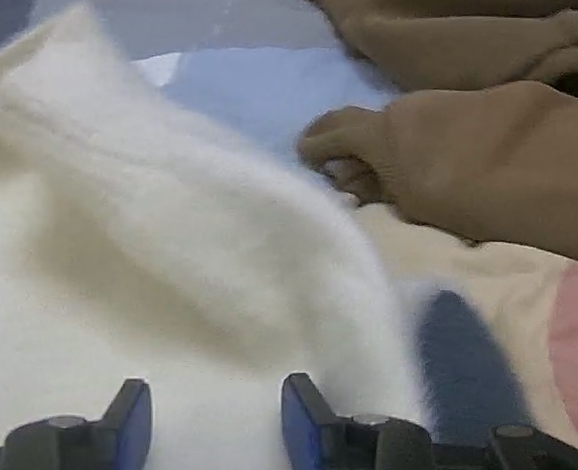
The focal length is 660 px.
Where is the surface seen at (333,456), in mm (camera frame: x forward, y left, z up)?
(101, -8, -35)

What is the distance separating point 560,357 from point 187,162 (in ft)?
0.524

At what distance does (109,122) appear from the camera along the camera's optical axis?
0.177 meters

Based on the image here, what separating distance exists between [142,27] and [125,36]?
0.020 meters

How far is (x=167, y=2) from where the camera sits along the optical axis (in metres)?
0.579

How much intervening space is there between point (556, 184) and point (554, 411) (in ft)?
0.373

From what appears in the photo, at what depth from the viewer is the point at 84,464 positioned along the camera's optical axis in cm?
9.1

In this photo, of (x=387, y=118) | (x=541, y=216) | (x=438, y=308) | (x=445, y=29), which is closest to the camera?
(x=438, y=308)

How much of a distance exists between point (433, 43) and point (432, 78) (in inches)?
0.85

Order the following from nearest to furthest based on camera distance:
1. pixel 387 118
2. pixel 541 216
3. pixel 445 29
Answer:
pixel 541 216, pixel 387 118, pixel 445 29

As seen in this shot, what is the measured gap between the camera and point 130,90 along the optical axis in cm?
19.1

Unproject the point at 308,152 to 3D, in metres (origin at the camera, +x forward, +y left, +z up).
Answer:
(0.339, -0.011, 0.043)

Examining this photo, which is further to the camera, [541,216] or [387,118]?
[387,118]

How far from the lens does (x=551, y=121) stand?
0.303 metres

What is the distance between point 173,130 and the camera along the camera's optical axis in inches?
6.87

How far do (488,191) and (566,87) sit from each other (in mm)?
94

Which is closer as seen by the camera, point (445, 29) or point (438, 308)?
point (438, 308)

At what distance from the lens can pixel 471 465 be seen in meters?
0.090

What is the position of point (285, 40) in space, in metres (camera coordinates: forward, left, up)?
(0.479, 0.001, 0.146)

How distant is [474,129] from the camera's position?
0.301 m

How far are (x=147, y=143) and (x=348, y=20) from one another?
293mm

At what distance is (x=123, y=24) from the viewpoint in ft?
1.755

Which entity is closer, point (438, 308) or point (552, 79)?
point (438, 308)
